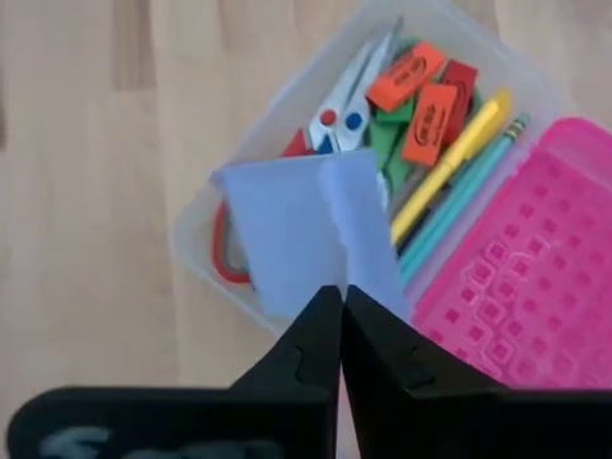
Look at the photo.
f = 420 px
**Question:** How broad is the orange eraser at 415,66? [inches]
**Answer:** Probably around 0.9in.

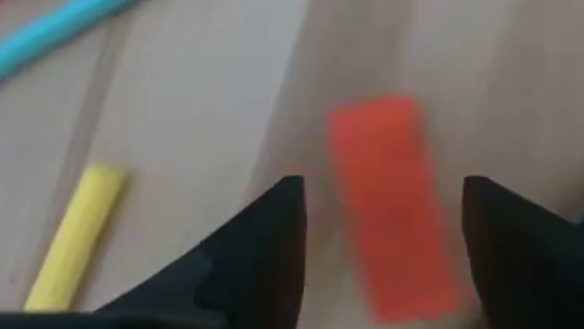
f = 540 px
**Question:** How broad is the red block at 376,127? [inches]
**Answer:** Probably around 0.8in.

